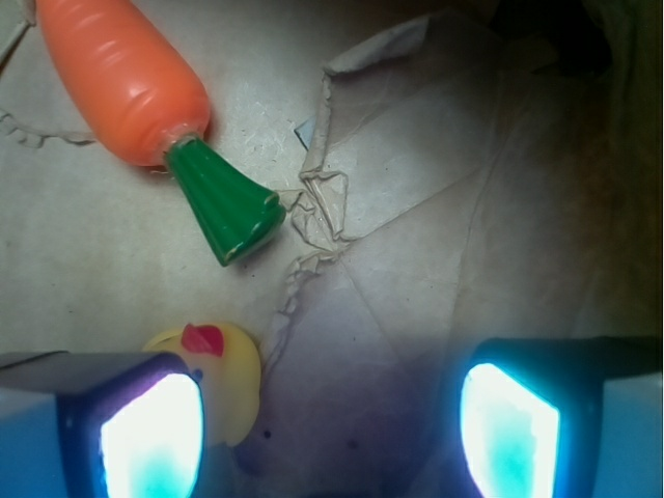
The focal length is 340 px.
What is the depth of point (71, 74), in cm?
8.0
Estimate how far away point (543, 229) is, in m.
0.098
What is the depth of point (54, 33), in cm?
8.0
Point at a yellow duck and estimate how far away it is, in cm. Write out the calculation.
Location: (213, 382)
Endpoints: (185, 325), (252, 423)
Size in the image = sqrt((252 - 185)^2 + (423 - 325)^2) = 119 px
Actual size: about 2.9 cm
Distance = focal length * actual size / size in the image = 340 * 2.9 / 119 = 8.3 cm
